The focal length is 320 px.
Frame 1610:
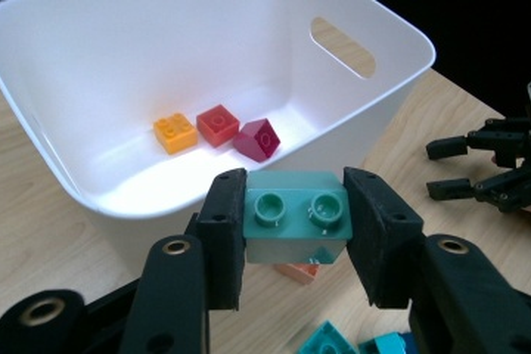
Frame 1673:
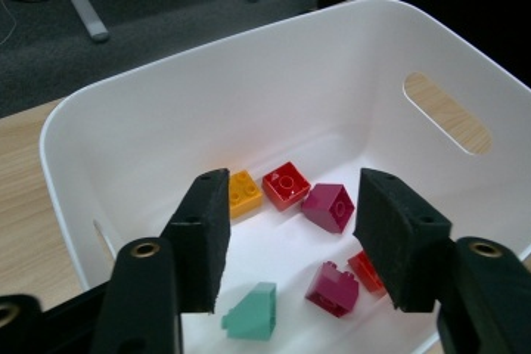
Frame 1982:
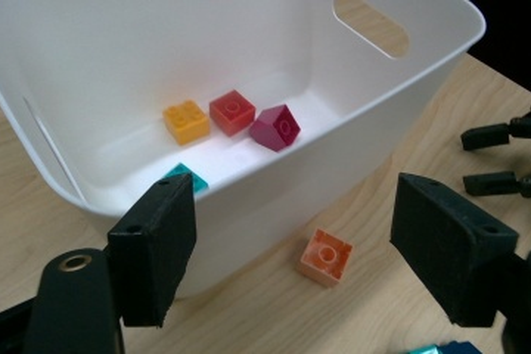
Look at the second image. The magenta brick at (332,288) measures 36 millimeters across.
